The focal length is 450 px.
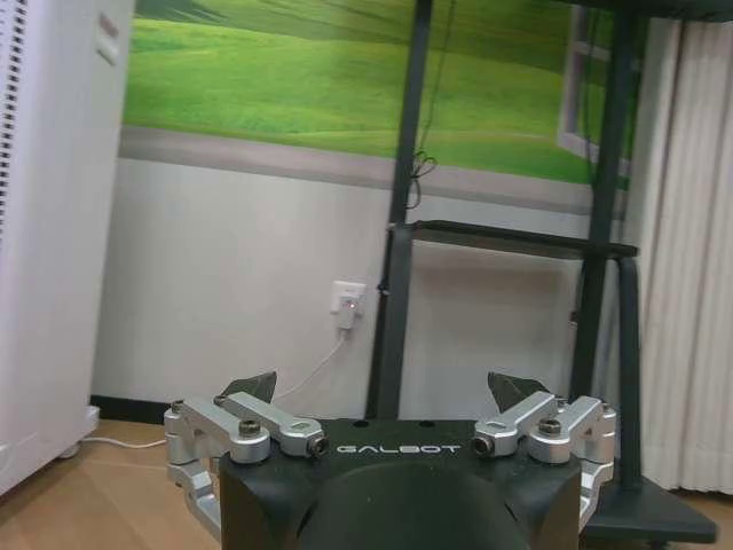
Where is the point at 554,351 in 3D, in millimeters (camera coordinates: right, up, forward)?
(527, -192, 1235)

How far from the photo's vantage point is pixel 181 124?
3.803 ft

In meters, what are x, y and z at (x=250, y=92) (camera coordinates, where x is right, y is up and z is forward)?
(-0.295, 0.494, 1.167)

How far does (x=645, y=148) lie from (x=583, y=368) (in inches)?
22.90

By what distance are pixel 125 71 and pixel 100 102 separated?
116mm

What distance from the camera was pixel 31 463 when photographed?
0.759m

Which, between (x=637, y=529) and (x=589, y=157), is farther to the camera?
(x=589, y=157)

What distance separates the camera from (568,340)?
1237 millimetres

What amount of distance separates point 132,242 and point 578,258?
1.130 meters

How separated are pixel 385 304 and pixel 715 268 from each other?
32.49 inches

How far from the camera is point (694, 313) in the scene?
43.65 inches

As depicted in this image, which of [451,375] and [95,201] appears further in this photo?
[451,375]

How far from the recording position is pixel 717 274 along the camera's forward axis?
110.6cm

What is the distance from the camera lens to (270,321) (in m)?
1.192

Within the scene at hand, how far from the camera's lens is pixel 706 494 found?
1.167 meters

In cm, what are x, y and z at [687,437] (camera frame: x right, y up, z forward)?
(80.8, -38.8, 111.6)

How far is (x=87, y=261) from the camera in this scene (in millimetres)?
860

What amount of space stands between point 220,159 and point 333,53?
409mm

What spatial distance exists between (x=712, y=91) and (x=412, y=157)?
76.2 centimetres

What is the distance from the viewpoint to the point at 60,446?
841 mm

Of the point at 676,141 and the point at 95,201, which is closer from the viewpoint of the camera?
the point at 95,201
